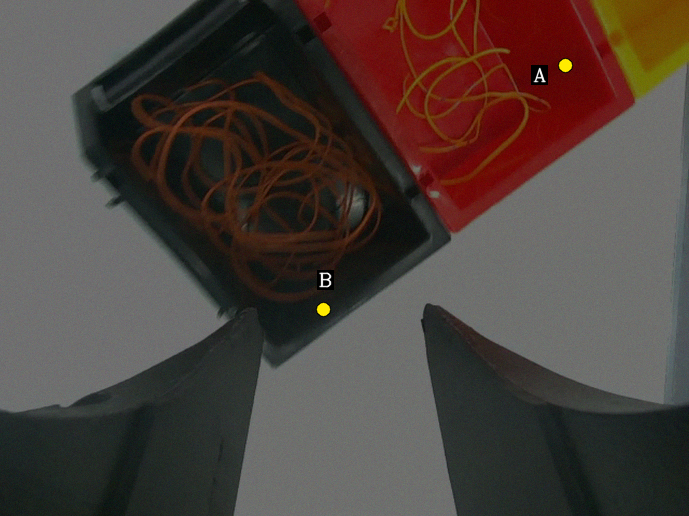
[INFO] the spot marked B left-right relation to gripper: left
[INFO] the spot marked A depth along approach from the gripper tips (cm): 14.9
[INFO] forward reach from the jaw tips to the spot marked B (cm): 4.3
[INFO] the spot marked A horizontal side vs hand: right
